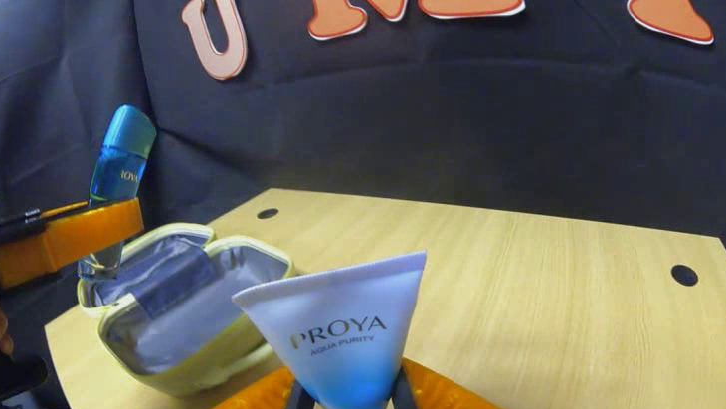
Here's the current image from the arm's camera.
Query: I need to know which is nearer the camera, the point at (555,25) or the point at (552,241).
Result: point at (555,25)
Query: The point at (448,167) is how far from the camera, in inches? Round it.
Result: 21
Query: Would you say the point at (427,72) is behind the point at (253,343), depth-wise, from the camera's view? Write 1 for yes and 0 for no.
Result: 1
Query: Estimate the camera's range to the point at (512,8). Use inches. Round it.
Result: 12
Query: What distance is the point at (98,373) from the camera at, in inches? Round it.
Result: 11
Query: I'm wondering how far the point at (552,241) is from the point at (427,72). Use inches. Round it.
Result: 14
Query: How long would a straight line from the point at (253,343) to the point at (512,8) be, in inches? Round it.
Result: 22
